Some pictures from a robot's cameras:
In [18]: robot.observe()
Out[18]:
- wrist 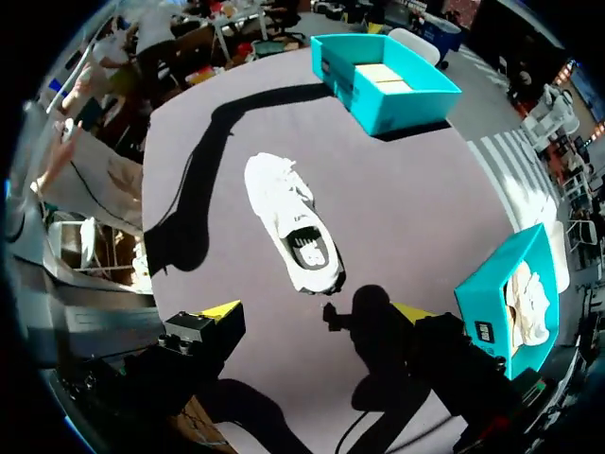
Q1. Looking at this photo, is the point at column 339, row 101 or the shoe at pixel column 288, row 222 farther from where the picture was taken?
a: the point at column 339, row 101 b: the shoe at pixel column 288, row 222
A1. a

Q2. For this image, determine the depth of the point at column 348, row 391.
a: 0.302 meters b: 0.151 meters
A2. a

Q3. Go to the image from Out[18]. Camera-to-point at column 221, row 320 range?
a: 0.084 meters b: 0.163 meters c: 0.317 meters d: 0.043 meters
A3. a

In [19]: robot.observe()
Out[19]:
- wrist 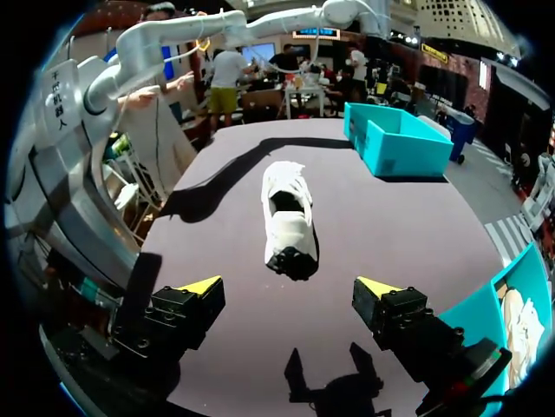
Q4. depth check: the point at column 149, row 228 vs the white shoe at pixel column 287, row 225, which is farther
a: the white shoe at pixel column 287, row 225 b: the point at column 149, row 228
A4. b

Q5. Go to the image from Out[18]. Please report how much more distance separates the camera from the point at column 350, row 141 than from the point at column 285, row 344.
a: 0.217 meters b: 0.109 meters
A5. b

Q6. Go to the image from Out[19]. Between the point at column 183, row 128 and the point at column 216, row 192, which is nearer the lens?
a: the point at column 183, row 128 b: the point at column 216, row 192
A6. b

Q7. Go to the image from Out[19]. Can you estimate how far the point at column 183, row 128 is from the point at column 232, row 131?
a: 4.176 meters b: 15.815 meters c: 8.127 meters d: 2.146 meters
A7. d

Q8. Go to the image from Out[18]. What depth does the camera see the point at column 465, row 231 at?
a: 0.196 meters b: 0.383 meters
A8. b

